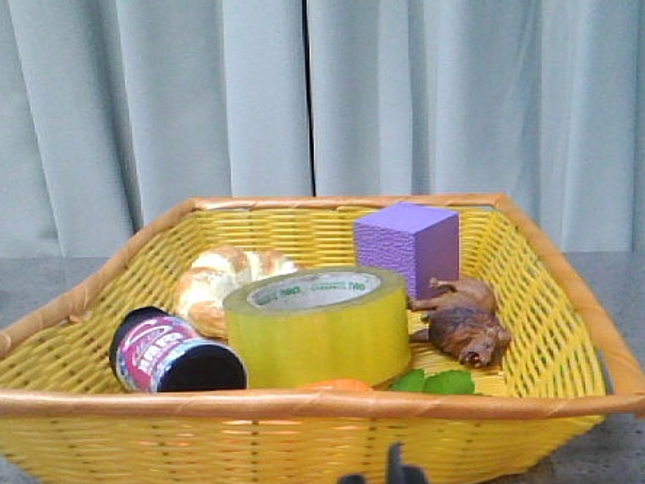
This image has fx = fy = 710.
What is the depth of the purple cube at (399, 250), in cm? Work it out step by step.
Physical span ≈ 8.0 cm
Opposite edges: (356, 250), (459, 250)
Apparent span = 459 - 356 = 103 px
Distance = focal length · physical span / apparent span = 710 · 8.0 / 103 = 55.1 cm
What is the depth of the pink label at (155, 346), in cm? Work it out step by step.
Physical span ≈ 4.4 cm
Opposite edges: (122, 381), (181, 321)
Apparent span = √((181 - 122)² + (381 - 321)²) = 84 px
Distance = focal length · physical span / apparent span = 710 · 4.4 / 84 = 37.2 cm
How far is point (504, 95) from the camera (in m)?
0.723
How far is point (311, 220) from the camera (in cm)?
61.6
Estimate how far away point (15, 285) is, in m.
0.685
